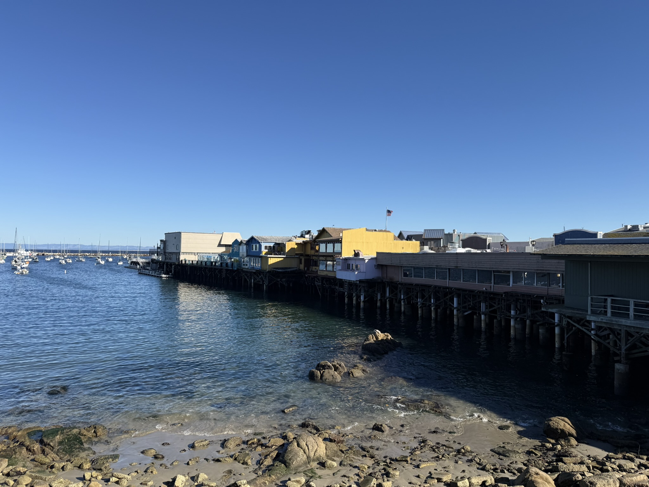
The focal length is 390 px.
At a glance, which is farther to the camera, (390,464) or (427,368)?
(427,368)

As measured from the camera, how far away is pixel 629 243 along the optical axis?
979 inches

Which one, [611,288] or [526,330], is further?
[526,330]

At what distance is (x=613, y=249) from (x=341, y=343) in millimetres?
21473

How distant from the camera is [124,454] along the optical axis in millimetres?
16172

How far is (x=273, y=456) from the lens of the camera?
1573 centimetres

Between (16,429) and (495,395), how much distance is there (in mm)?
24196

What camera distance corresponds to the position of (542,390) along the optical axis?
75.6 ft

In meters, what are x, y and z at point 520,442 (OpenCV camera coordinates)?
(8.43, 8.55, 16.94)

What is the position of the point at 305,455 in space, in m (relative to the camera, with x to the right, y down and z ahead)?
(-0.75, 8.23, 15.34)

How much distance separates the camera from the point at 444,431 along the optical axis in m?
18.2

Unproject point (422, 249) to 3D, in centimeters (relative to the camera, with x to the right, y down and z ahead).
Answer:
(1669, 111, 6712)

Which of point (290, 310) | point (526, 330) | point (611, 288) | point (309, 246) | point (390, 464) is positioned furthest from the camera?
point (309, 246)

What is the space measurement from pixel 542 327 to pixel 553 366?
236 inches

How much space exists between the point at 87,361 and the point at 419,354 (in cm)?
2542

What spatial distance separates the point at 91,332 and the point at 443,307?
37492mm

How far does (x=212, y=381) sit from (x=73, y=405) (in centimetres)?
752

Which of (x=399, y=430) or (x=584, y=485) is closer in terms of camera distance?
(x=584, y=485)

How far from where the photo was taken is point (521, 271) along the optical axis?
116 ft

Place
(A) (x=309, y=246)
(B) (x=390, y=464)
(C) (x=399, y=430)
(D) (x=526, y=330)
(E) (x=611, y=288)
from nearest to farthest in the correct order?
1. (B) (x=390, y=464)
2. (C) (x=399, y=430)
3. (E) (x=611, y=288)
4. (D) (x=526, y=330)
5. (A) (x=309, y=246)

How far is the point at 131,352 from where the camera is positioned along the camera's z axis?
32531 millimetres

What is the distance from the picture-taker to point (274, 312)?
52.9m

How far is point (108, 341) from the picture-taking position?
36219 mm
